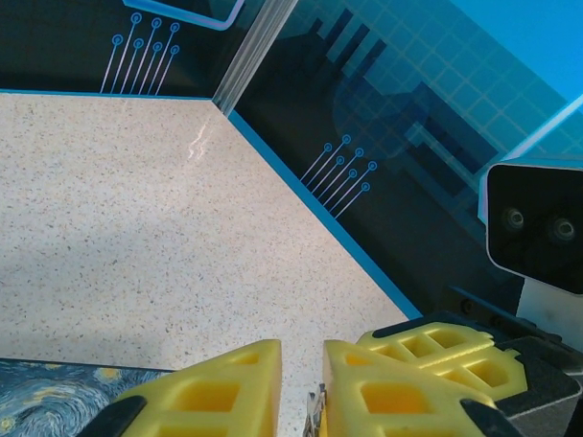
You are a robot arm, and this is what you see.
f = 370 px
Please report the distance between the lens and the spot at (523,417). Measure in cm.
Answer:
Close to 9.1 cm.
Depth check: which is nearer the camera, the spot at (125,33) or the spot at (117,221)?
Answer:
The spot at (117,221) is nearer the lens.
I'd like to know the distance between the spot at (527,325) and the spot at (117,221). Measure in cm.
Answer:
About 43.5 cm.
